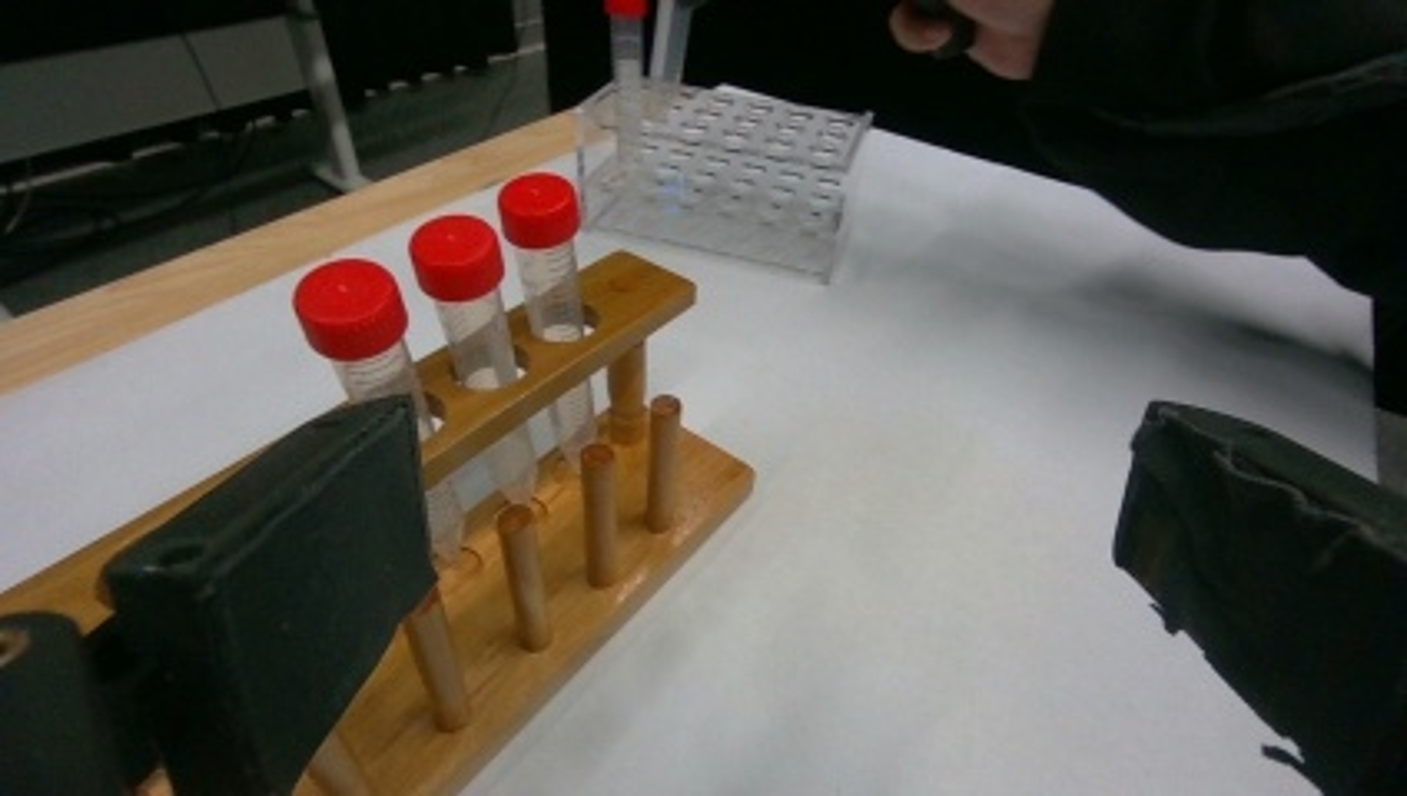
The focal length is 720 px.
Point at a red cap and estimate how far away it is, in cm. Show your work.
Pixel: (350, 306)
Edge pixels: (304, 324), (398, 293)
Apparent span = √((398 - 304)² + (324 - 293)²) = 99 px
Physical span ≈ 1.9 cm
Distance from the camera = focal length · physical span / apparent span = 720 · 1.9 / 99 = 13.8 cm
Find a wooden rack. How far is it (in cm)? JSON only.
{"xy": [416, 757], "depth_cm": 19.1}
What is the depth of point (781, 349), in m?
0.36
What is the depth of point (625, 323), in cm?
22.8
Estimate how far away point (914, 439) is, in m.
0.32
